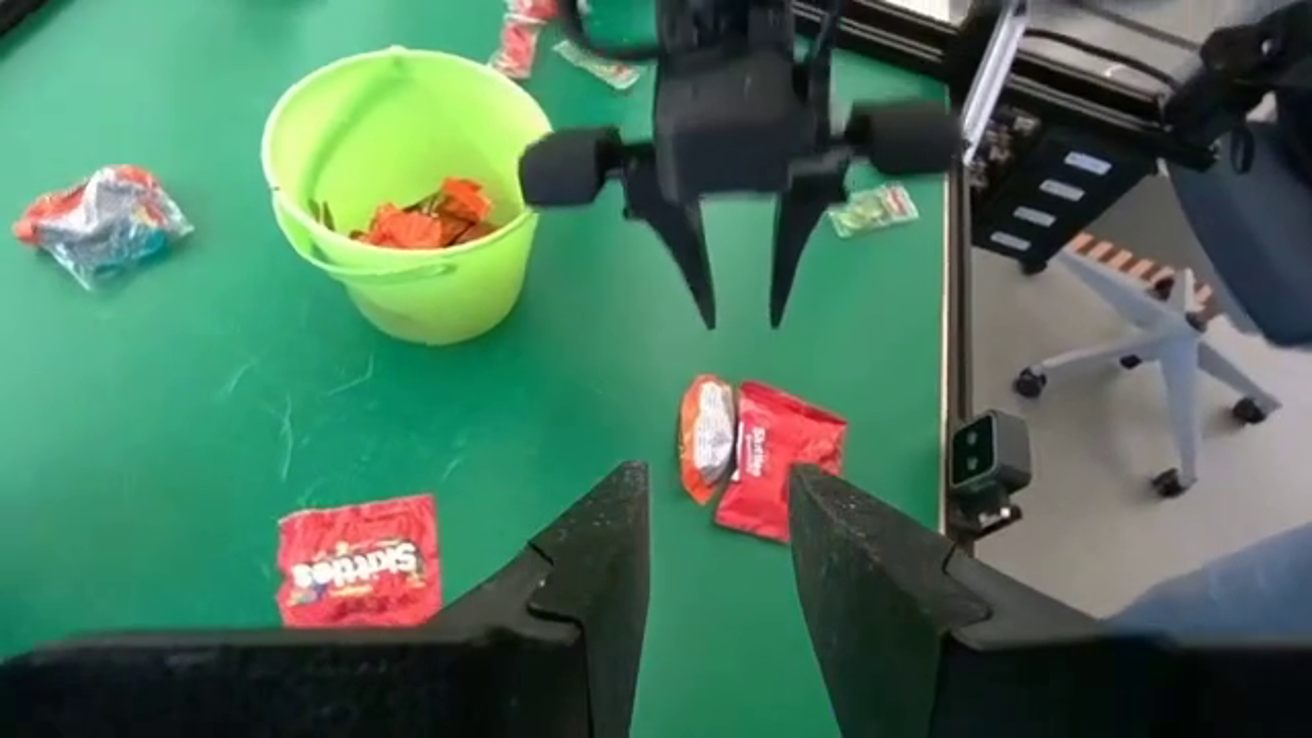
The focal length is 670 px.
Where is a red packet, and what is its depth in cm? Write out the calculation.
Position in the image: (790, 433)
Opposite edges: (769, 537), (796, 398)
Apparent span = sqrt((796 - 769)^2 + (537 - 398)^2) = 142 px
True span ≈ 9.2 cm
Depth = focal length * true span / apparent span = 670 * 9.2 / 142 = 43.4 cm
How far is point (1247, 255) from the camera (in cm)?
115.8
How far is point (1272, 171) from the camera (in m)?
1.222
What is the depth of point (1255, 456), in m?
1.585
